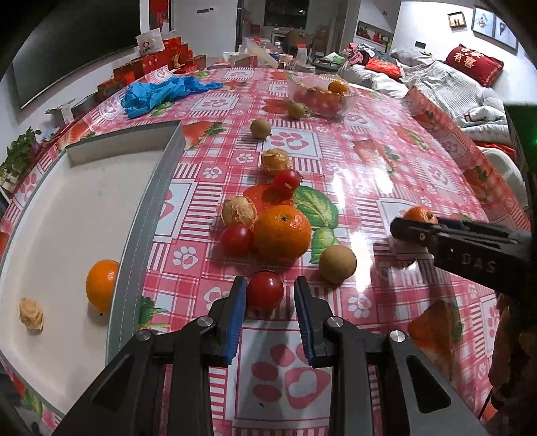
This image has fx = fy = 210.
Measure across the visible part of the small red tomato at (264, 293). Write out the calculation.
Physical span ≈ 2.7 cm
Endpoints: (261, 313), (269, 270)
Apparent span = √((269 − 261)² + (313 − 270)²) = 44 px
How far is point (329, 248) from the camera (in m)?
0.134
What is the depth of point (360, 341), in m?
0.063
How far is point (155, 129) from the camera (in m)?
0.196
